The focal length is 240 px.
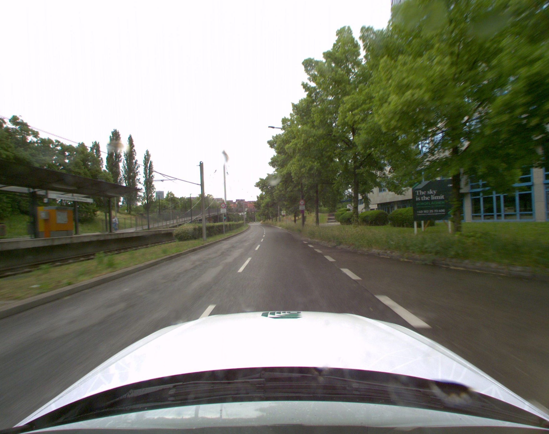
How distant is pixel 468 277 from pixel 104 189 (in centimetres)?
2057

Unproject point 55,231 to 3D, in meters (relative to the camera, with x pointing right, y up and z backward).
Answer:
(-14.08, -0.93, -15.75)

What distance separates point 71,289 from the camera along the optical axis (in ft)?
17.6

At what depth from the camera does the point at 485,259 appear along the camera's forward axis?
7.42m

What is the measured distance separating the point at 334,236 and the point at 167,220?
23.6 metres

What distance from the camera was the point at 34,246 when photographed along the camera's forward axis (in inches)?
427

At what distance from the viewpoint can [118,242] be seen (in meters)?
17.7

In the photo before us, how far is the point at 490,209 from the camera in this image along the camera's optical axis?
26004 mm

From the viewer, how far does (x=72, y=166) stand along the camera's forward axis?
45.5 m

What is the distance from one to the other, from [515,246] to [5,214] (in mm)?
49368

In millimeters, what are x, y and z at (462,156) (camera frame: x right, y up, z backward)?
(6836, 2158, -8730)

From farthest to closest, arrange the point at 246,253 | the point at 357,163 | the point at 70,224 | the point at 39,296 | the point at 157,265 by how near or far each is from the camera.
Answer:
the point at 70,224
the point at 357,163
the point at 246,253
the point at 157,265
the point at 39,296

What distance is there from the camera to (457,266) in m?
7.75

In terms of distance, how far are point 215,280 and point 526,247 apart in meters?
8.95

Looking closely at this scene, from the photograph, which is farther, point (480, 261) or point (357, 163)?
point (357, 163)

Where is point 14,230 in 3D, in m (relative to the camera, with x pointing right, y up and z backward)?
(-33.66, -1.73, -31.84)

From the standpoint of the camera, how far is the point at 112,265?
7971 millimetres

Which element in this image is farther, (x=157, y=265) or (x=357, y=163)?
(x=357, y=163)

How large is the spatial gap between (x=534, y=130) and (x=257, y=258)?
8976mm

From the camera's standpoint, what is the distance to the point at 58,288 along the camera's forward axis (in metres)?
5.51

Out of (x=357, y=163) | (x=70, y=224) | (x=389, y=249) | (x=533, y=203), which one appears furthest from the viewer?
(x=533, y=203)

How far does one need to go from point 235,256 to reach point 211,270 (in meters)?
3.23
